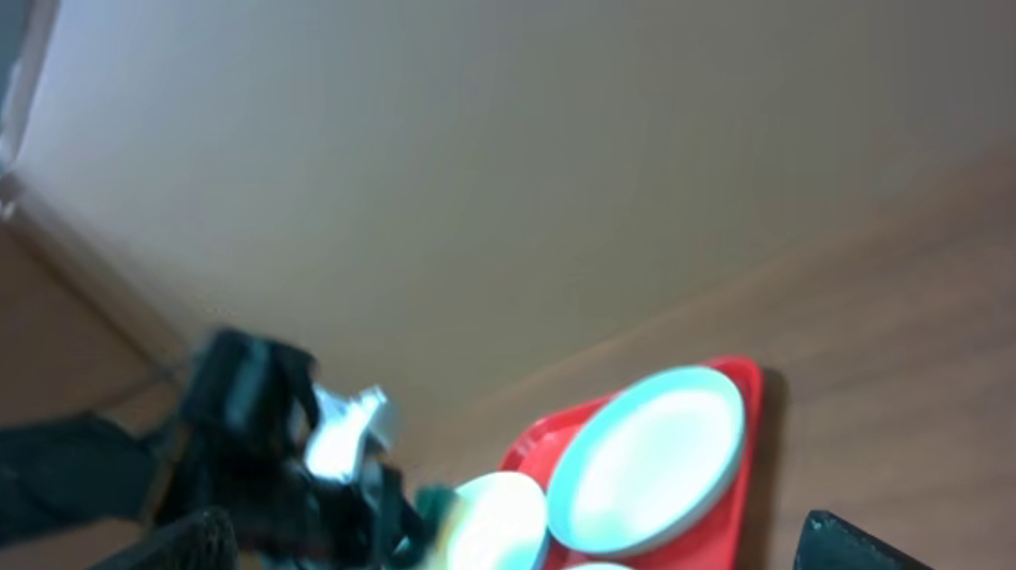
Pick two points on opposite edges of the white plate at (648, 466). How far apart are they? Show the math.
Physical size ≈ 17.8 cm
Edge pixels: (568, 545), (732, 382)
Apparent size = √((732 − 568)² + (545 − 382)²) = 231 px
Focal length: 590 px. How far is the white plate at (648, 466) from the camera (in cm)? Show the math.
Distance = focal length × physical size / apparent size = 590 × 17.8 / 231 = 45.5 cm
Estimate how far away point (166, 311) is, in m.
1.067
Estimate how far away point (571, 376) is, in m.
0.721
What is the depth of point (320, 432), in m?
0.409
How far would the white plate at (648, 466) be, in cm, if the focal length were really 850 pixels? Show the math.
Distance = focal length × physical size / apparent size = 850 × 17.8 / 231 = 65.5 cm
